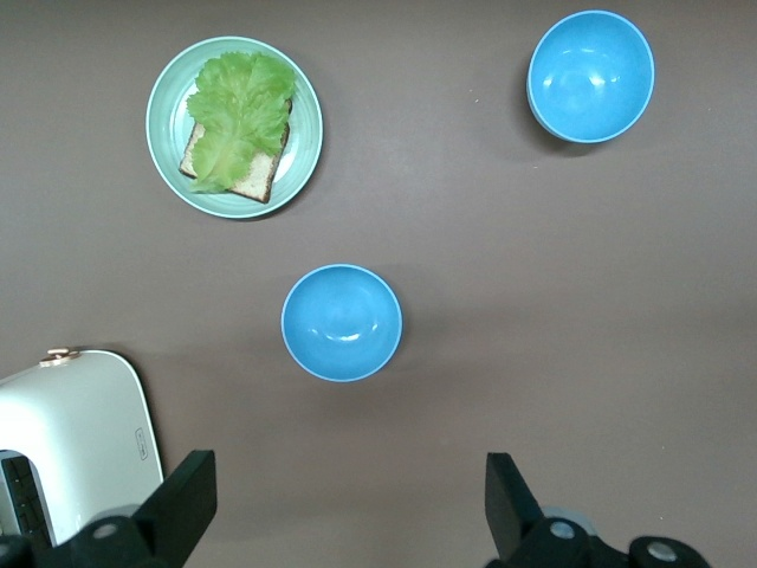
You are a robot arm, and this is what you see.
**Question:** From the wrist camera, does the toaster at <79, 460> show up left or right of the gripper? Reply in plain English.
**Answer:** Compared with the jaws, the toaster at <79, 460> is off to the left.

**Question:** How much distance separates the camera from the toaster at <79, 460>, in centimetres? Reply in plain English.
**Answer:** Measured from the camera, the toaster at <79, 460> is 43.8 centimetres away.

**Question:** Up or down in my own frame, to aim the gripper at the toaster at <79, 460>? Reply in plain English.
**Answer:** In the gripper's own frame, pointing straight at the toaster at <79, 460> requires the gripper to move down.

